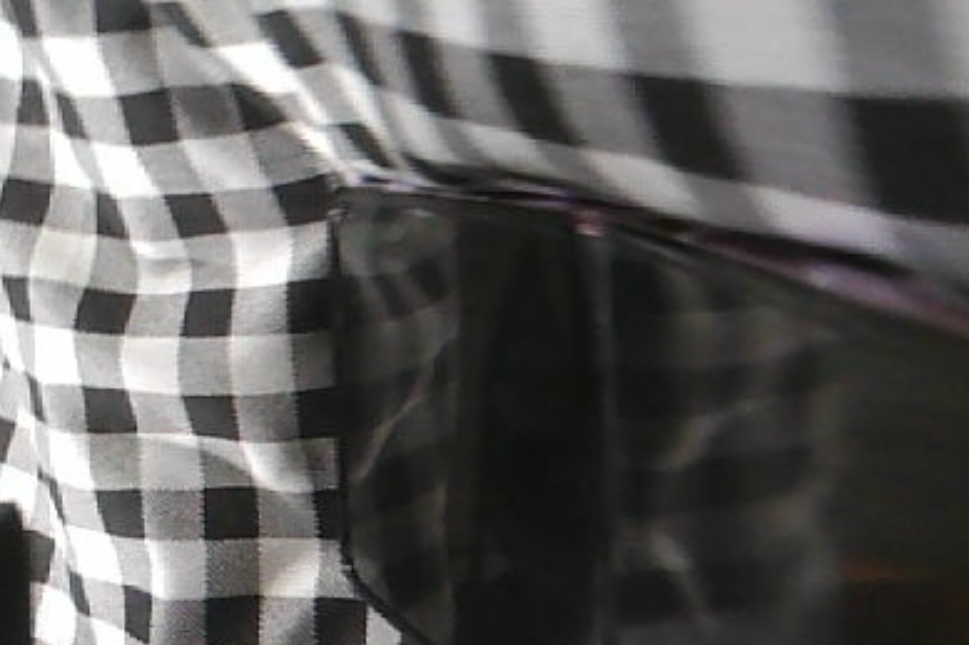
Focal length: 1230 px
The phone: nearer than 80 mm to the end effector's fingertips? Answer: yes
